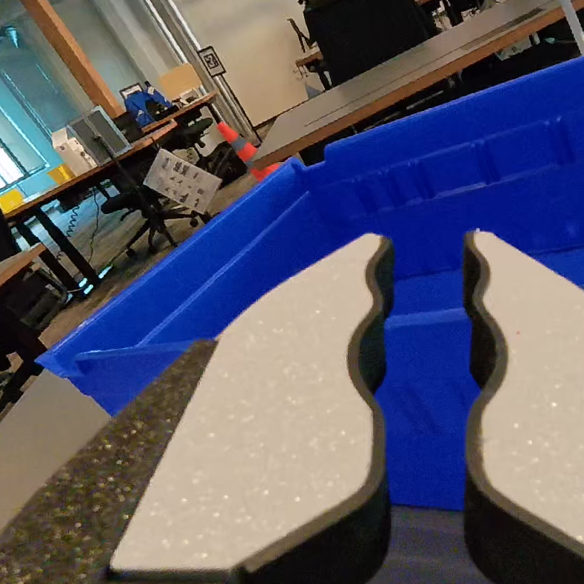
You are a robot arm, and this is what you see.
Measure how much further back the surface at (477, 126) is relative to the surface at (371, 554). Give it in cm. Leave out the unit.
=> 25.3
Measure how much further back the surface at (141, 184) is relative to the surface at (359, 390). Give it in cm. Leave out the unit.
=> 457.2
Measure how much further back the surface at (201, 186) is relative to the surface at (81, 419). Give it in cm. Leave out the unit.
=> 392.3
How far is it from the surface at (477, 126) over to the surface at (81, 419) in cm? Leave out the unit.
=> 38.0
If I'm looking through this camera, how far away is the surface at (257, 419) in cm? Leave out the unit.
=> 8.5
